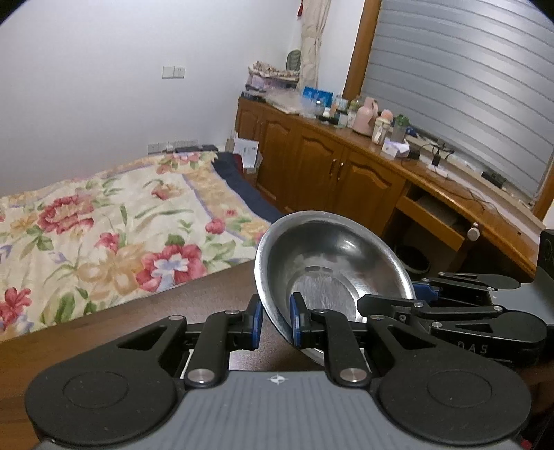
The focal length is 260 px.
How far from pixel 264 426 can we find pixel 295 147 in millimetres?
1670

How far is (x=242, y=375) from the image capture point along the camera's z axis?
0.205 ft

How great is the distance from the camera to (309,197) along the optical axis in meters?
1.598

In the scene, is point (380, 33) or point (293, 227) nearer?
point (293, 227)

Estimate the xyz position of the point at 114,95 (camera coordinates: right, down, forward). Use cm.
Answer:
(-117.9, -103.5, 133.0)

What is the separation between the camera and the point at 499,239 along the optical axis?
753mm

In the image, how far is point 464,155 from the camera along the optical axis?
1.174m

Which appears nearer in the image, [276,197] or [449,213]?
[449,213]

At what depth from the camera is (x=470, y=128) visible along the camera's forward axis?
1.089 metres

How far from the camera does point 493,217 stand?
2.973 ft

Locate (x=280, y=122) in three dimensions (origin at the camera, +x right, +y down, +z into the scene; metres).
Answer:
(0.006, -0.812, 1.646)

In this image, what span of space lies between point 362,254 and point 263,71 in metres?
2.017

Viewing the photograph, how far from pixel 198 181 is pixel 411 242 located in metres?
1.295

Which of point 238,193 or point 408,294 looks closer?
point 408,294

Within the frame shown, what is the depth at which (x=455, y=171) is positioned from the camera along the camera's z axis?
3.845 feet

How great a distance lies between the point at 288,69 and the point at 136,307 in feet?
7.616

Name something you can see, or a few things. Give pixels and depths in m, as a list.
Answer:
- wooden cabinet (328,169): 1.414 m
- shiny steel bowl (332,263): 0.222 m
- floral cover (114,228): 0.746 m
- dark brown table (128,315): 0.249 m

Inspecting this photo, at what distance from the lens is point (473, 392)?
0.137 ft
